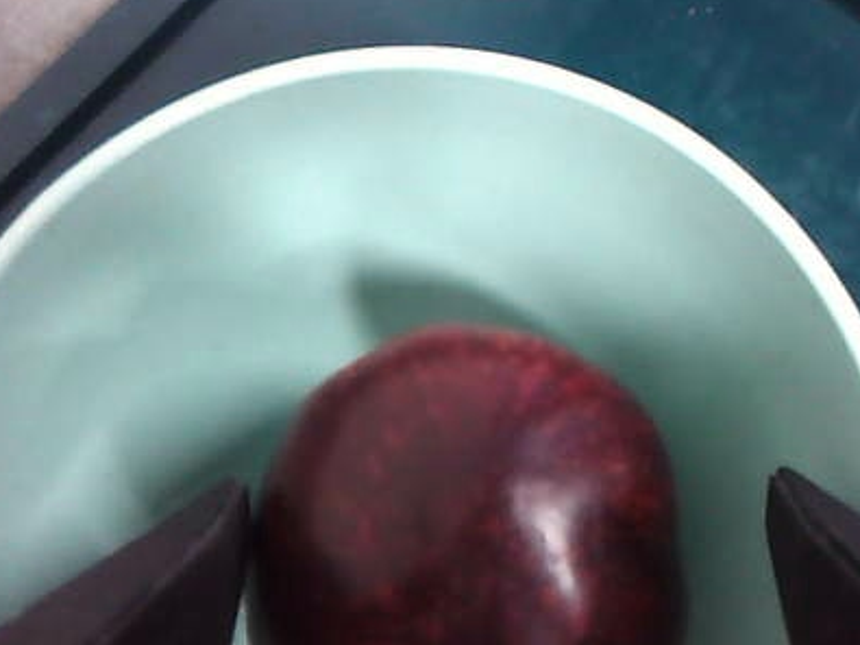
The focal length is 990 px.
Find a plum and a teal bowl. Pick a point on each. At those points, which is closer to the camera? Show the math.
Plum: at (462, 561), depth ≈ 10.5 cm
Teal bowl: at (453, 175), depth ≈ 15.0 cm
Depths: 10.5 < 15.0
Closer to the camera: plum
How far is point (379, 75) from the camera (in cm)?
12.9
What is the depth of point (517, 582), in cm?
10.4
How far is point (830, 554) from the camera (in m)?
0.10
